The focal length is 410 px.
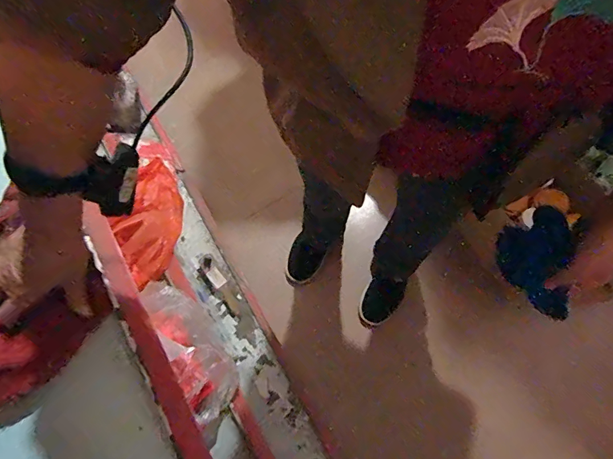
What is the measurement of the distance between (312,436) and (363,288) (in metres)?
0.405

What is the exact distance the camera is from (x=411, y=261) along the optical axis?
3.883ft

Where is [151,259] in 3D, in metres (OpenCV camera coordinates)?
(-0.286, 0.055, 0.787)

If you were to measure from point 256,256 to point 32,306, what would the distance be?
756mm

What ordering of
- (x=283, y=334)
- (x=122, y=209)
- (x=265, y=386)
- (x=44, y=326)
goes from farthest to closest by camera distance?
(x=283, y=334) > (x=265, y=386) > (x=44, y=326) > (x=122, y=209)

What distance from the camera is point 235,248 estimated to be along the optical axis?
1209 millimetres

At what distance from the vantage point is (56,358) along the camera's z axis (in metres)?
0.482

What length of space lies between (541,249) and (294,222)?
70.9 cm

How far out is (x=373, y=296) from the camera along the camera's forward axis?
1171 mm

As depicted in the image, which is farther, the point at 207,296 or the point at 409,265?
the point at 409,265

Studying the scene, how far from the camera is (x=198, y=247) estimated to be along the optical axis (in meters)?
1.091

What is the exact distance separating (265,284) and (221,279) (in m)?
0.169

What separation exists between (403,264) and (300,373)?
415 millimetres

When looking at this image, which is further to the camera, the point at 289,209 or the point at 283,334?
the point at 289,209

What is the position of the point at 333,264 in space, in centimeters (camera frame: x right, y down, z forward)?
(8.0, 10.1, 120.5)

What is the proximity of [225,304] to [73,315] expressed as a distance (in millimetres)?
562

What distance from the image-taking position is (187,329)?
0.728 m

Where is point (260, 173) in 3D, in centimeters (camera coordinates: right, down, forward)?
(-14.3, -17.3, 128.5)

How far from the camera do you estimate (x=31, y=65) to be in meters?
0.314

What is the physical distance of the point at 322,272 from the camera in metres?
1.198

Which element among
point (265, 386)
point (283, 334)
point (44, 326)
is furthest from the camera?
point (283, 334)

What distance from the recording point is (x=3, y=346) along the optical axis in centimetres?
45.6

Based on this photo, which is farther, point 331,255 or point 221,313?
point 331,255
